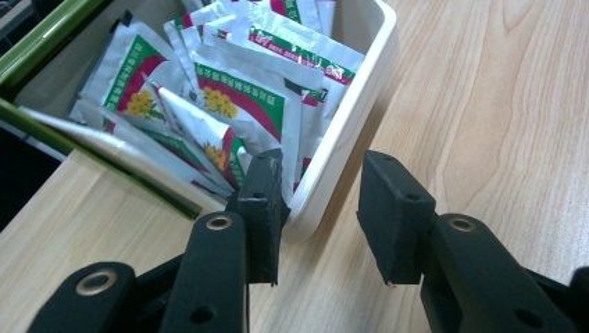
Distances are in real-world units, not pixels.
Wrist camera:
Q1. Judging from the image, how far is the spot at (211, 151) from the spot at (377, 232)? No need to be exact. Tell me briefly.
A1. I get 94mm.

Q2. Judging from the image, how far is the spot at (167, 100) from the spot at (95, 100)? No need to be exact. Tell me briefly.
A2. I get 38mm.

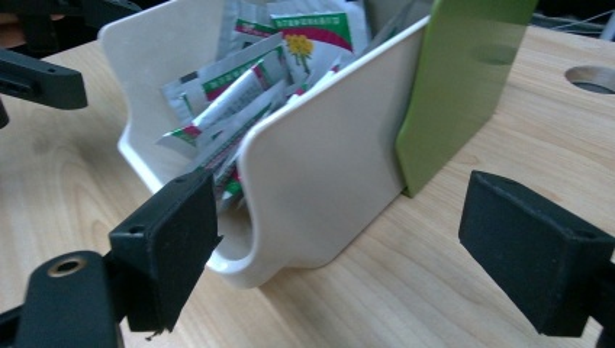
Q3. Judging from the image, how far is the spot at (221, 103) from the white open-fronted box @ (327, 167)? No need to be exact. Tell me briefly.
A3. I get 94mm.

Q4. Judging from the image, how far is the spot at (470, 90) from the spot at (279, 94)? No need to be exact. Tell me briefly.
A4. I get 116mm.

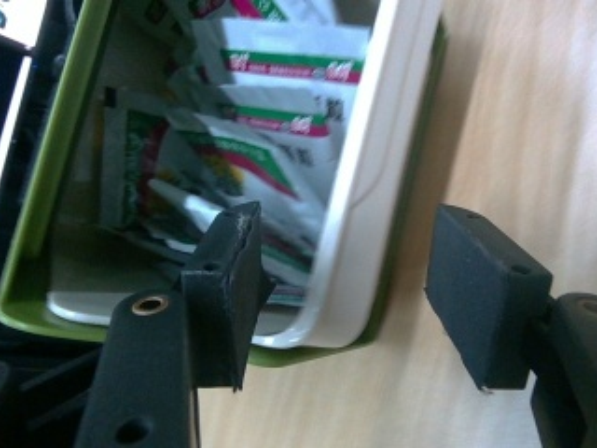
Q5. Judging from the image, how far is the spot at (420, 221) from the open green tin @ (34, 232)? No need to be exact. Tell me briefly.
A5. I get 132mm.

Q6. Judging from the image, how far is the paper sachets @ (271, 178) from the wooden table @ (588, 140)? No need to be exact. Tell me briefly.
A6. I get 99mm.

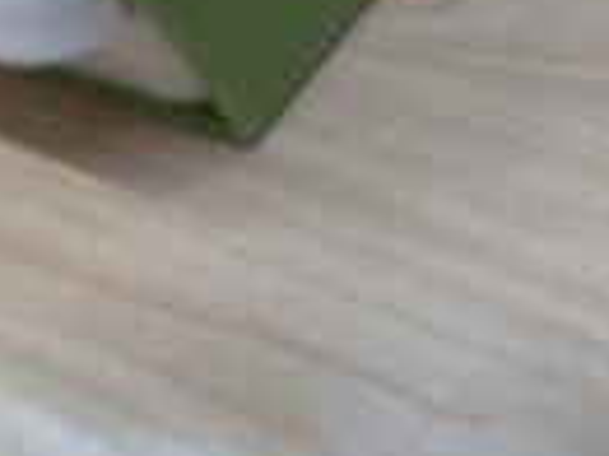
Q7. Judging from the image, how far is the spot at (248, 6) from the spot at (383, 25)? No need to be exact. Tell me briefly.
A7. I get 53mm.

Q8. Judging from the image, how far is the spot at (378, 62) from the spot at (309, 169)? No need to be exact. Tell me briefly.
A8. I get 34mm.

